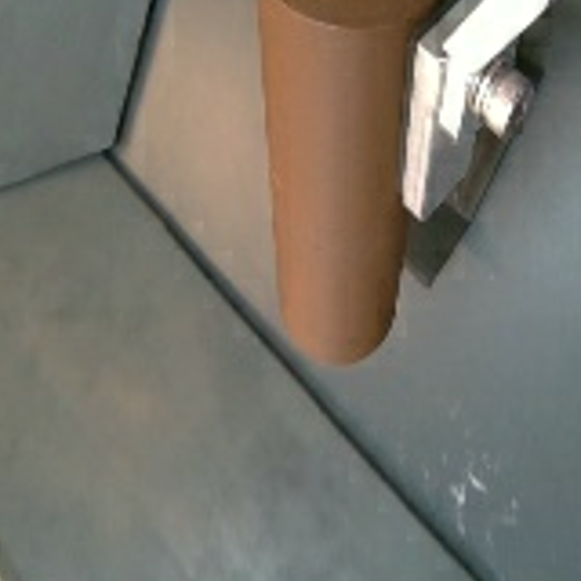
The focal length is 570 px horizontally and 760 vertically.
From this vantage point, how far off is point (256, 266)? ~43.5 cm.
Quick sanity check: point (34, 397) more than 20 cm out from the camera? Reply YES or NO. YES.
How much distance separates the camera from point (335, 383)? ~41.5 cm.
